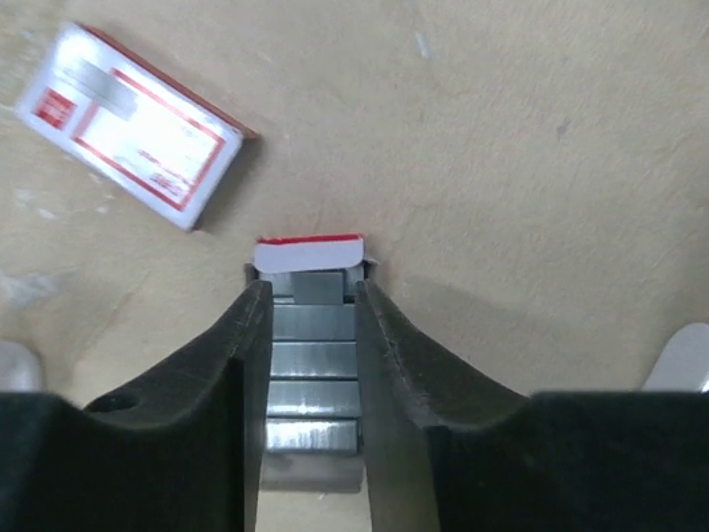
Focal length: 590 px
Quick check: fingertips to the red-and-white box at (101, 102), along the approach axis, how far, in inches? 2.6 in
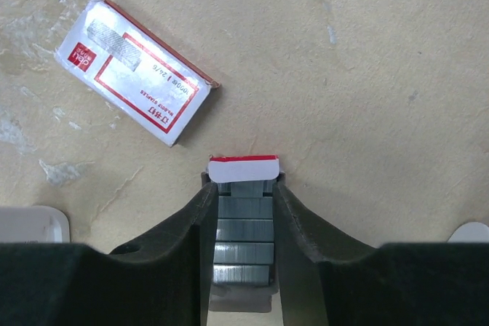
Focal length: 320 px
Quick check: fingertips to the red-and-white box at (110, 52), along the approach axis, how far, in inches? 1.9 in
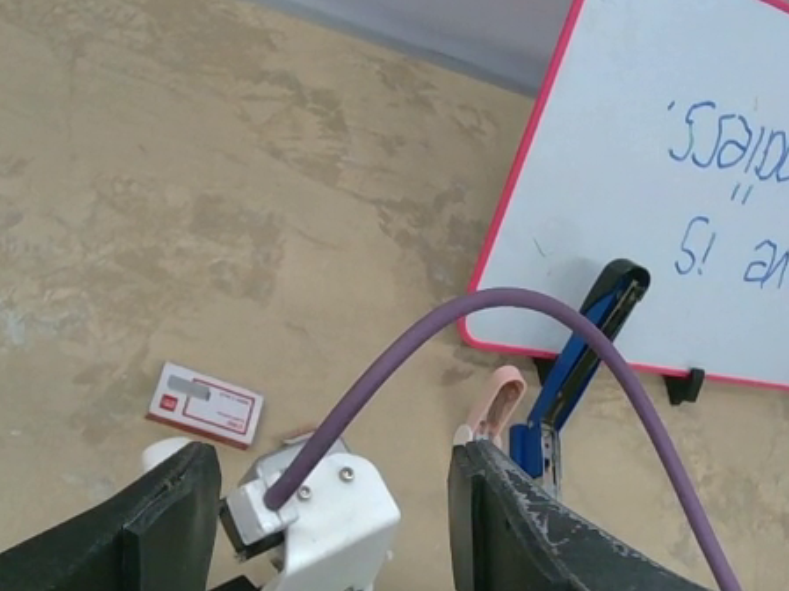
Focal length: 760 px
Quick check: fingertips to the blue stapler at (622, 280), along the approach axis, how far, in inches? 11.8 in
